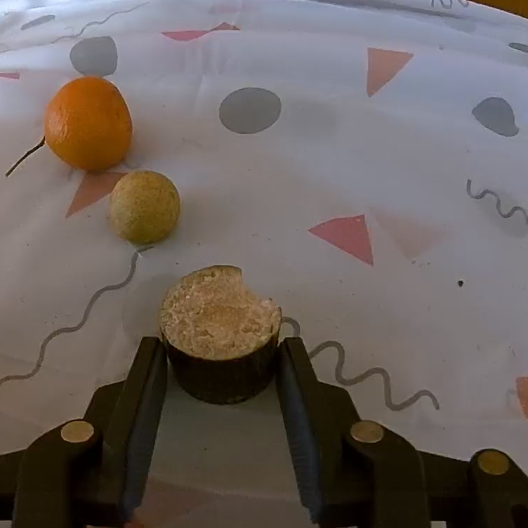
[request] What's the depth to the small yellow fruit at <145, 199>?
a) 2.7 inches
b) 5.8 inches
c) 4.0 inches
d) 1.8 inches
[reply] b) 5.8 inches
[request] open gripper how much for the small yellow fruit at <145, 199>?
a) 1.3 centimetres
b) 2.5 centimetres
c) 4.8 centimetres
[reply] b) 2.5 centimetres
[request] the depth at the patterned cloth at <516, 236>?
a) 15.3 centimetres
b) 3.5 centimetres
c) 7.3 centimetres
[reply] a) 15.3 centimetres
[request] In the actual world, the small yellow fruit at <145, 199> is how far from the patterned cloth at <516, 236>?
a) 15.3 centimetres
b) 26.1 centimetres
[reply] a) 15.3 centimetres
